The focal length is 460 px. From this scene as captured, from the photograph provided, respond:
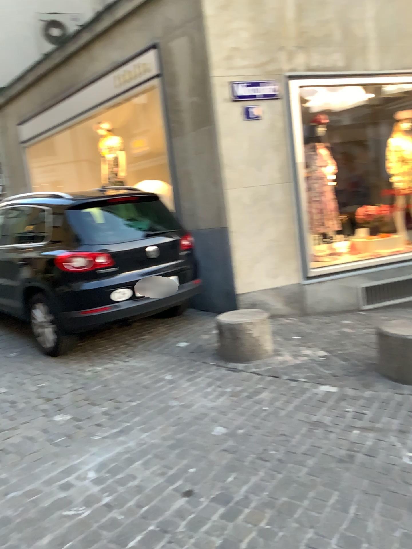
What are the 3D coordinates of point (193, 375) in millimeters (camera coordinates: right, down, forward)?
(-102, 913, 3902)

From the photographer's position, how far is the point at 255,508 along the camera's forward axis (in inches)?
86.0

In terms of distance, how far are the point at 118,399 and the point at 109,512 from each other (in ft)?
4.37

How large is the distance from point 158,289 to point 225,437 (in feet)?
6.86

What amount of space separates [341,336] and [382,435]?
6.32 feet

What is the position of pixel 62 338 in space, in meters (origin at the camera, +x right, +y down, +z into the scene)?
(-1.45, 0.72, 4.64)

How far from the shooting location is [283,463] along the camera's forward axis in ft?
8.38

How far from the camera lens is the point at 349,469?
8.07ft

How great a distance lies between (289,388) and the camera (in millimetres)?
3551

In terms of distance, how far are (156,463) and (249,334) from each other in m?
1.72

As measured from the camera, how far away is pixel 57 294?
14.5 ft

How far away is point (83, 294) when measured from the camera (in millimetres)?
4375

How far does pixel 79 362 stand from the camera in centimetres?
439

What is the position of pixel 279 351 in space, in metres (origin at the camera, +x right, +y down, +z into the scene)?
(0.71, 0.79, 4.36)

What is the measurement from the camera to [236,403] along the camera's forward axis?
334cm

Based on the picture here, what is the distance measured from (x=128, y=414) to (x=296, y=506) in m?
1.44

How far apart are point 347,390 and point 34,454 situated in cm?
222

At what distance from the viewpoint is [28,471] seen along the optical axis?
257cm
